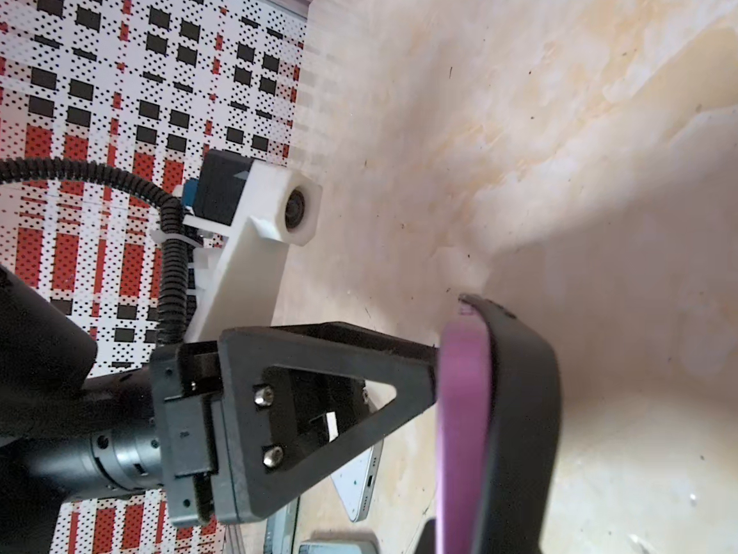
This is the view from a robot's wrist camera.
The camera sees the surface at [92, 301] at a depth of sixty-seven centimetres.
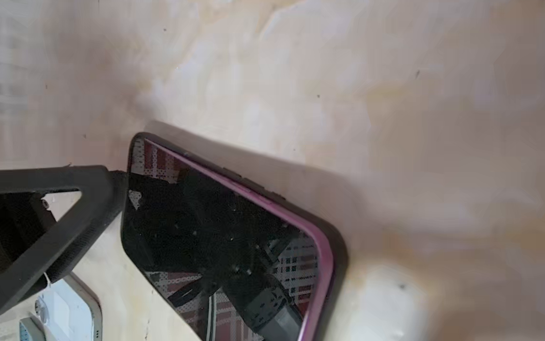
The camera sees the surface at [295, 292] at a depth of eleven centimetres.
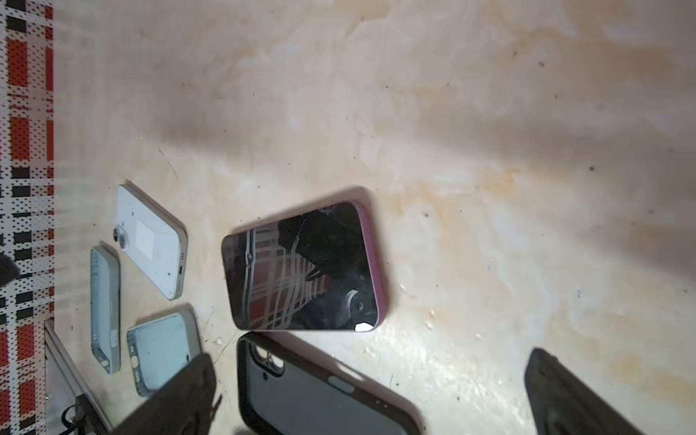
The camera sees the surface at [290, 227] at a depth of twenty-one centimetres.
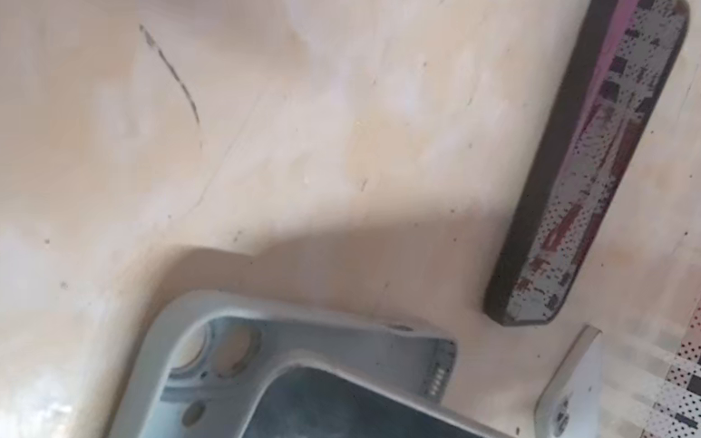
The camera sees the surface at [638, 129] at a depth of thirty-one centimetres.
